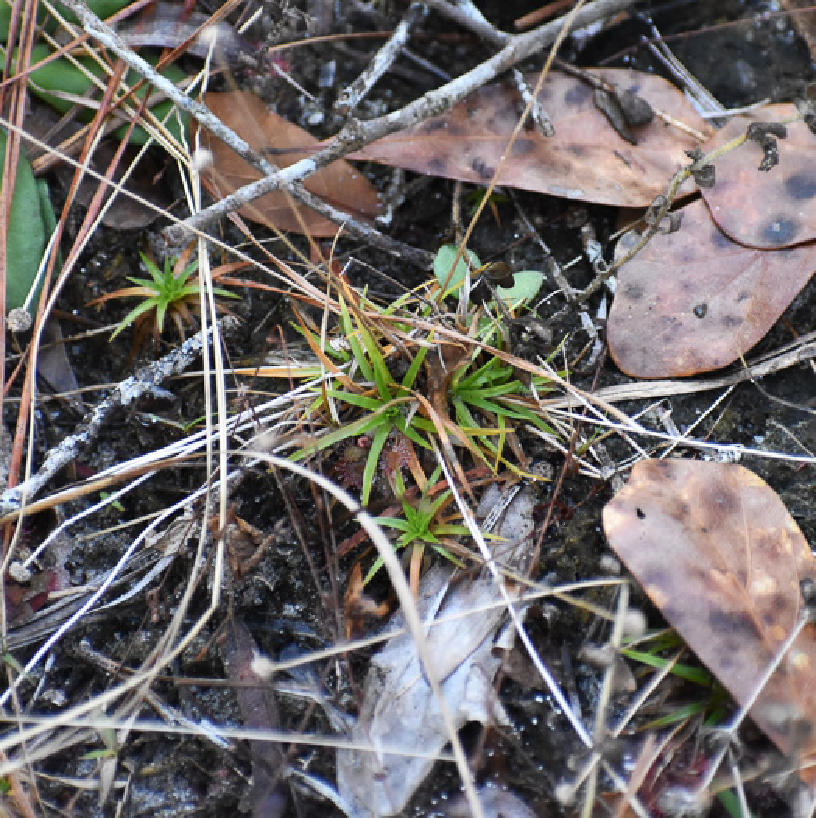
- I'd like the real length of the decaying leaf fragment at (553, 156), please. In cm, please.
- Around 7.2 centimetres, longest side.
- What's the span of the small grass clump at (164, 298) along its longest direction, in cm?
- Somewhere around 2.8 centimetres.
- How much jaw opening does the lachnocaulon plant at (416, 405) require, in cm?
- Roughly 5.1 centimetres.
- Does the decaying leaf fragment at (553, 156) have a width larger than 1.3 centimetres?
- Yes.
